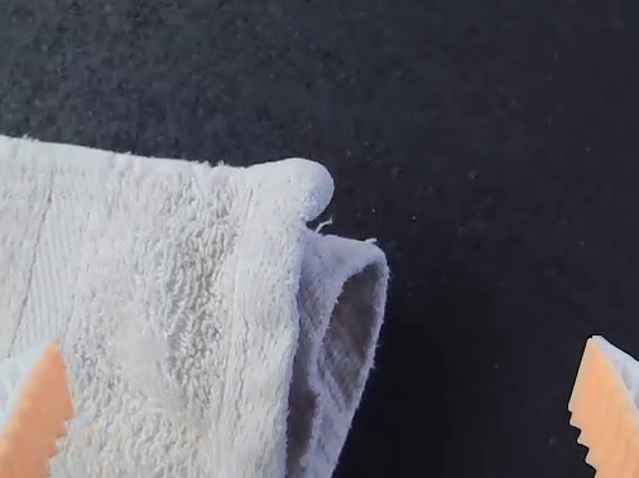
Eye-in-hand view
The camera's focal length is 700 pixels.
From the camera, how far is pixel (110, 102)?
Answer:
Around 19.8 centimetres.
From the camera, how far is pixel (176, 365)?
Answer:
Around 14.5 centimetres.
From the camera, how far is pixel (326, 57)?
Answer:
Around 18.6 centimetres.
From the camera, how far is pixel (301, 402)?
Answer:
Around 14.3 centimetres.
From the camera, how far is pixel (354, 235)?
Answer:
Around 17.6 centimetres.
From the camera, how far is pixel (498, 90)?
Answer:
Around 17.5 centimetres.
